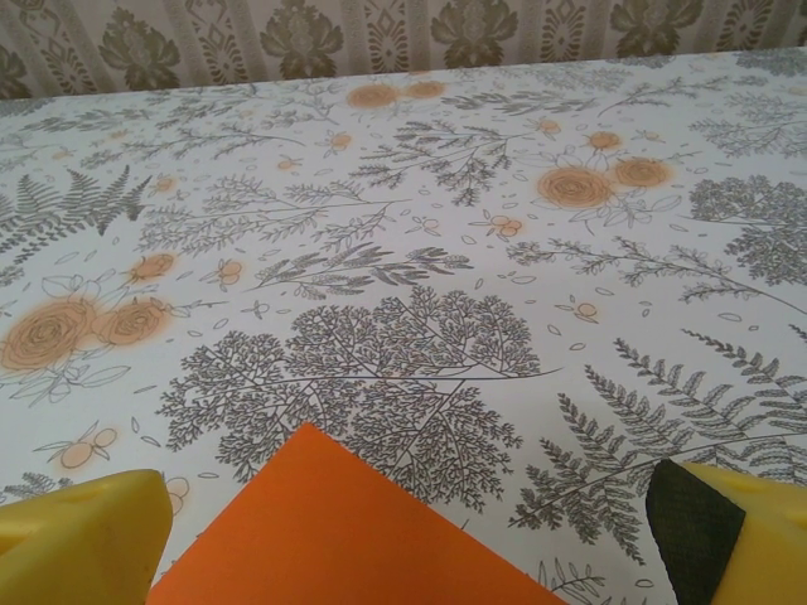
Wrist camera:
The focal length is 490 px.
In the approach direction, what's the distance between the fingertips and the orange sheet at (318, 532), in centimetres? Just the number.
4.5
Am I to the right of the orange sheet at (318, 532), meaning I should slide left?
Yes.
